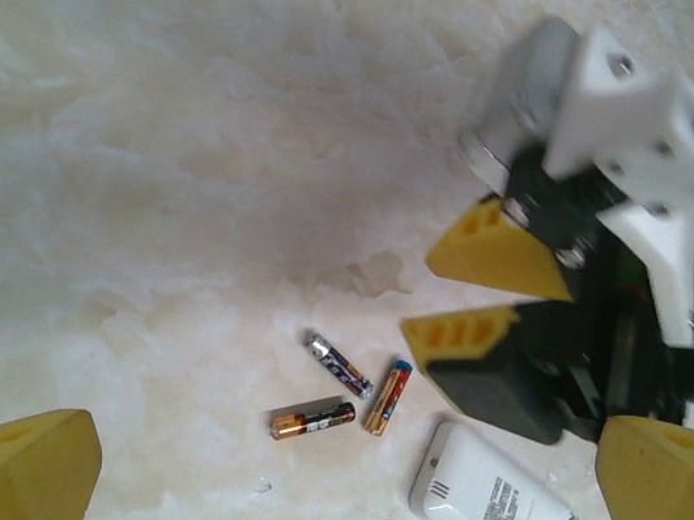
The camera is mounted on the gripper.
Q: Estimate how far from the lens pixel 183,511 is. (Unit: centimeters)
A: The depth is 21.9 centimeters.
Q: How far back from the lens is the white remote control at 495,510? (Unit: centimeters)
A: 28.2 centimeters from the camera.
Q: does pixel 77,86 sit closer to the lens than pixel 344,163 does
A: Yes
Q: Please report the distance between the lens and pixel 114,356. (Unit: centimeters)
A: Roughly 22.0 centimeters.
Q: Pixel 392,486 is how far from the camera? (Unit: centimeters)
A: 27.3 centimeters or so.
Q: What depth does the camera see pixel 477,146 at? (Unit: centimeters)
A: The depth is 11.9 centimeters.
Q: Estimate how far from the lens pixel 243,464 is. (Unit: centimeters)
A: The camera is 23.7 centimeters from pixel 243,464.
